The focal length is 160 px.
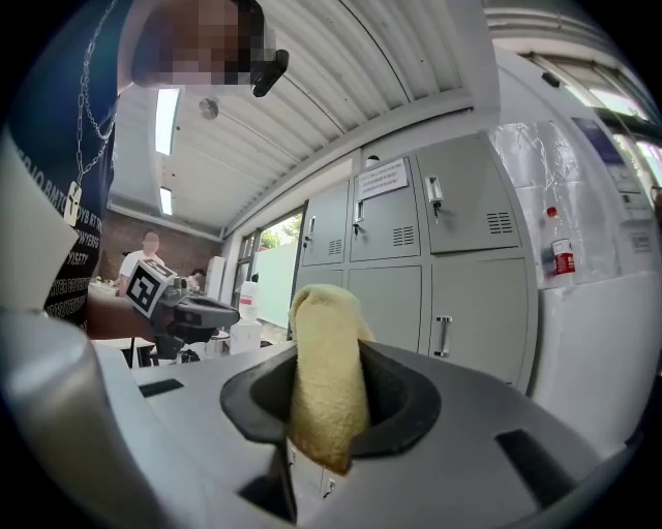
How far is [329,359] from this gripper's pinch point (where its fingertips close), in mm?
35

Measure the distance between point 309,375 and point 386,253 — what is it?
496 mm

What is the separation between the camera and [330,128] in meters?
1.40

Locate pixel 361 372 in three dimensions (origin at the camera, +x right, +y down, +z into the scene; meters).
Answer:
(0.017, 0.063, 0.078)

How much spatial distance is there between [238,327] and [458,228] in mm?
2094

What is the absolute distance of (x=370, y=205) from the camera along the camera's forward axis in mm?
606

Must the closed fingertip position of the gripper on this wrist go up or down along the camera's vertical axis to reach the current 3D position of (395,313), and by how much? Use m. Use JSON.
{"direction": "down", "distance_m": 0.105}

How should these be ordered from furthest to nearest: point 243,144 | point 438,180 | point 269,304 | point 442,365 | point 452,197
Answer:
point 269,304
point 243,144
point 438,180
point 452,197
point 442,365

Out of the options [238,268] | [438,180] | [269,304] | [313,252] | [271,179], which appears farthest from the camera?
[238,268]

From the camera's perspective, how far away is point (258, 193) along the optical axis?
2.68 metres

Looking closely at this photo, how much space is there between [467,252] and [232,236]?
197.72 inches

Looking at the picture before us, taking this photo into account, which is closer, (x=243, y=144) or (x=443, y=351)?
(x=443, y=351)

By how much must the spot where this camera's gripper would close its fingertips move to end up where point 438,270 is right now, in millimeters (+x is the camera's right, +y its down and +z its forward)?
(308, -30, 289)

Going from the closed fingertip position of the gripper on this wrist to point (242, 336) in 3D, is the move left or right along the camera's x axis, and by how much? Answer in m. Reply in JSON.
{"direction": "left", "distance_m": 1.052}

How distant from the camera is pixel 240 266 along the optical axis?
3955 mm

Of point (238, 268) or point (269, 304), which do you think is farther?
point (238, 268)

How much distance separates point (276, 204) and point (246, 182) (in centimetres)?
69.6

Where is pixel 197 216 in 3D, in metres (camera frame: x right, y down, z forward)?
(-3.831, -1.297, 3.517)

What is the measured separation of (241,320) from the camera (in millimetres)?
1700

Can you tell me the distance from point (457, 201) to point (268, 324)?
2878mm

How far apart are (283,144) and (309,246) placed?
1.68 meters

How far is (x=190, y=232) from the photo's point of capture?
377.4cm

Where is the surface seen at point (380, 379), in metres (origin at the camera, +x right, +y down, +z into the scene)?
(0.024, 0.060, 0.067)

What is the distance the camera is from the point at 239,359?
0.06m

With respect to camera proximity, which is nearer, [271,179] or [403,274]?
[403,274]

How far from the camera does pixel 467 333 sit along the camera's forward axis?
305 mm

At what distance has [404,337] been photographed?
41.0 centimetres
